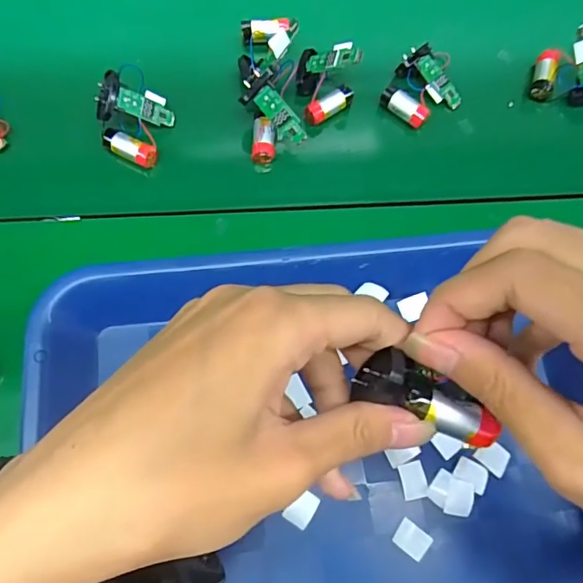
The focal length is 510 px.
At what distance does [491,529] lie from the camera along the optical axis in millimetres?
289

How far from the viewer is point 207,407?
0.451ft

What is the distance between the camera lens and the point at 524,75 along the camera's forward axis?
40.2 centimetres

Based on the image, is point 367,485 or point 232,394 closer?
point 232,394

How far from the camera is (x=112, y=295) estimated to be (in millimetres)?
300

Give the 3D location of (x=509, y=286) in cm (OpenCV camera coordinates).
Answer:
(6.5, -0.1, 15.2)

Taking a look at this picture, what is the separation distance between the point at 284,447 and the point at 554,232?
0.107 m

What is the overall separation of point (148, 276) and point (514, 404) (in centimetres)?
21.5

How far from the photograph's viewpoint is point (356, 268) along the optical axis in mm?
313

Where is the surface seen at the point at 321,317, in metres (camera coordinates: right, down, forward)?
(0.009, 0.008, 0.156)

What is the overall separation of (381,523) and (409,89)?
29.9 centimetres

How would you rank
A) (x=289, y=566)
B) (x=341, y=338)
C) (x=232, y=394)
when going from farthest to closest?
1. (x=289, y=566)
2. (x=341, y=338)
3. (x=232, y=394)

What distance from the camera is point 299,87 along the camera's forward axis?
1.246 feet

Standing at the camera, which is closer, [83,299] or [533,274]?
[533,274]

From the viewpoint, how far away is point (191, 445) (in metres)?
0.136

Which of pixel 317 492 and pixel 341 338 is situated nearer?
pixel 341 338

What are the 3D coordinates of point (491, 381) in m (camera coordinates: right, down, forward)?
(0.065, 0.029, 0.164)

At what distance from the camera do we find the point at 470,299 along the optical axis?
0.530 ft

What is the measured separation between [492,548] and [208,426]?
230 mm

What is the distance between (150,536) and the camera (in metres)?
0.132

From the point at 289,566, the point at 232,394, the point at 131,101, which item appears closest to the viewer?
the point at 232,394

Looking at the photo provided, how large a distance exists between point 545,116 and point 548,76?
0.101ft
